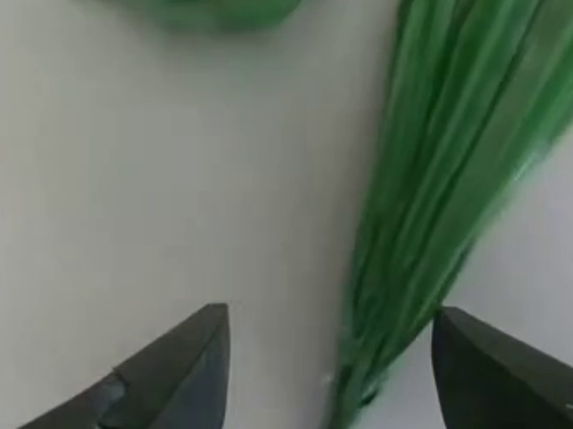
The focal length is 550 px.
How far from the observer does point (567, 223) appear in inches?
4.48

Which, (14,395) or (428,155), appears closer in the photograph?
(428,155)

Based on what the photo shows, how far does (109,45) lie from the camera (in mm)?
116

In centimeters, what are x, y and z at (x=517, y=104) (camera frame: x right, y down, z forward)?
(4.1, -2.0, 9.9)

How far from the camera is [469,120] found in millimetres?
102

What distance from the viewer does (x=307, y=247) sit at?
12.0cm

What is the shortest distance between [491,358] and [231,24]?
7.7cm

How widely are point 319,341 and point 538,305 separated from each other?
0.05 meters

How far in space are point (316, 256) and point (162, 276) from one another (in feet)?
0.12

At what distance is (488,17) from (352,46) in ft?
0.09

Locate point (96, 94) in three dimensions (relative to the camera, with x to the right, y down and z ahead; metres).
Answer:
(-0.041, -0.026, 0.118)

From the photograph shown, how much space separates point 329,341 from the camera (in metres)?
0.12

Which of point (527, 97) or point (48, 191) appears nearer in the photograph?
point (527, 97)

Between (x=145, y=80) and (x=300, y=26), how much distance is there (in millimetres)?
34

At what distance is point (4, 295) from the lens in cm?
13.0

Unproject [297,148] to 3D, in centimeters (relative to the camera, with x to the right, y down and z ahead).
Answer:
(0.2, -1.4, 11.7)

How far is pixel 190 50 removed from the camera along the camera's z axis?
0.376 ft

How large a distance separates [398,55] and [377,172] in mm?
23

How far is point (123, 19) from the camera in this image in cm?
11.5

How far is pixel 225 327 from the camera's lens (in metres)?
0.09

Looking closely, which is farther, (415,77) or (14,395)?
(14,395)
